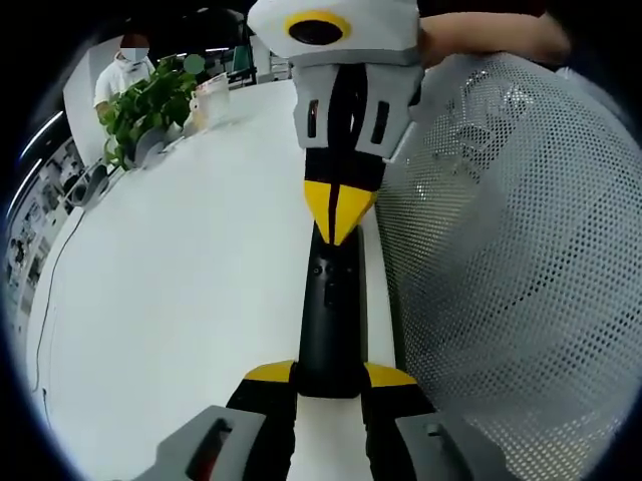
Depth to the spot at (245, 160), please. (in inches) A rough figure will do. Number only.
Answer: 11
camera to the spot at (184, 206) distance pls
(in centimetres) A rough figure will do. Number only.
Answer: 22
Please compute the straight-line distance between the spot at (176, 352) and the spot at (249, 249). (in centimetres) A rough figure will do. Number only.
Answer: 11
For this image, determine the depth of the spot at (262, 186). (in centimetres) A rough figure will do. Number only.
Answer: 23
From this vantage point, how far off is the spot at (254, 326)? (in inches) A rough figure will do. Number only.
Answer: 5
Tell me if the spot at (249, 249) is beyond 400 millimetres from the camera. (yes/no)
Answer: No
